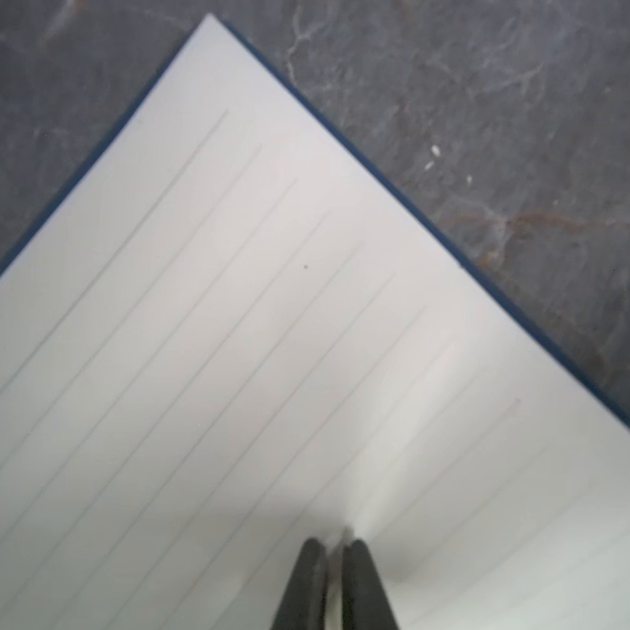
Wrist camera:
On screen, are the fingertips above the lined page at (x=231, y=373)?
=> No.
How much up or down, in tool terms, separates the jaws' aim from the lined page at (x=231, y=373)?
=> Up by 3.3 centimetres.
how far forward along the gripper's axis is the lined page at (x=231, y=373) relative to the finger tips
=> ~1.6 centimetres.
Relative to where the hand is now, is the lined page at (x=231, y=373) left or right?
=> Left.
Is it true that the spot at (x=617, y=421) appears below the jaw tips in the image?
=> No.
